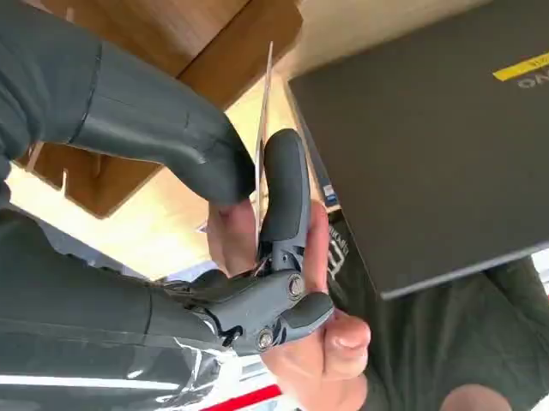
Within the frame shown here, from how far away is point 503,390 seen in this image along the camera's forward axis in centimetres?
58.1

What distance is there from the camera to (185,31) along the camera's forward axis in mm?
226

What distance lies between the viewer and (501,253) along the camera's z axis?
6.89 inches

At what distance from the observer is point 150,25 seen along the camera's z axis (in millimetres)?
222

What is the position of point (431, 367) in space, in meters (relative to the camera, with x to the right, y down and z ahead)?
(0.263, 0.274, 0.624)

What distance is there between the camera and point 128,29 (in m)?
0.222

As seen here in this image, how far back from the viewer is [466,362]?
0.606 metres

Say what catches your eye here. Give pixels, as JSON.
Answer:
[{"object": "card", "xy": [263, 114]}]

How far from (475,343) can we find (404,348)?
4.48 inches

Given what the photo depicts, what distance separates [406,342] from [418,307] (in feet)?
0.210

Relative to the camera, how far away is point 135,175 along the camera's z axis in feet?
0.889

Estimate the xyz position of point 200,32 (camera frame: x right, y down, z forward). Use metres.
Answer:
(-0.046, -0.107, 0.228)

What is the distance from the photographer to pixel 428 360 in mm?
629
